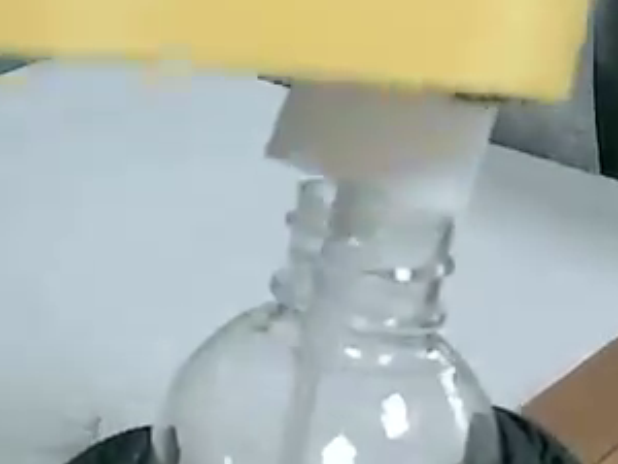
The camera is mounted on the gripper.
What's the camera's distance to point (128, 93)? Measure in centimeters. 70.4 cm.
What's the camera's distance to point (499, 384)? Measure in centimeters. 37.6 cm.
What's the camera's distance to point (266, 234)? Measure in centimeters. 49.2 cm.
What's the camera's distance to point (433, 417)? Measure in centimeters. 10.5 cm.
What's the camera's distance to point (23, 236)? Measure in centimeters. 50.1 cm.
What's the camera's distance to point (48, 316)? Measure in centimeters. 42.6 cm.
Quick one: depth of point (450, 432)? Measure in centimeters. 10.6 cm.
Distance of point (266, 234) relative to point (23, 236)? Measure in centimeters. 13.0 cm.
